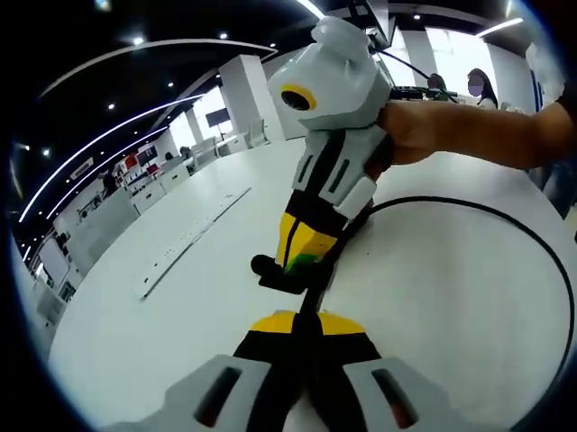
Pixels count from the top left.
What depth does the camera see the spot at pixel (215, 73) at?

approximately 349 centimetres

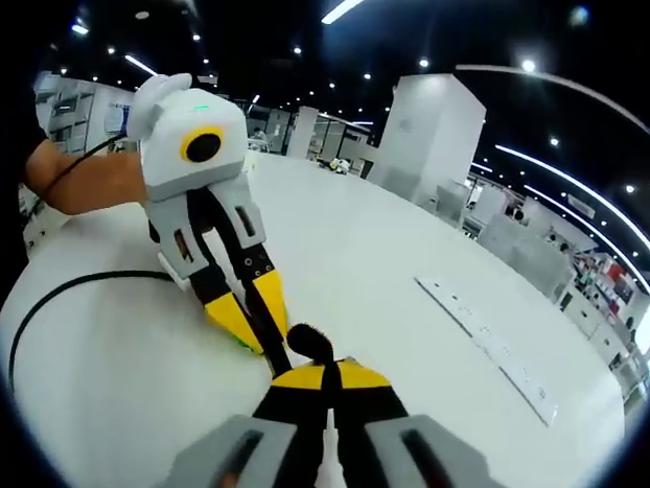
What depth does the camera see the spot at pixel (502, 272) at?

approximately 51 centimetres

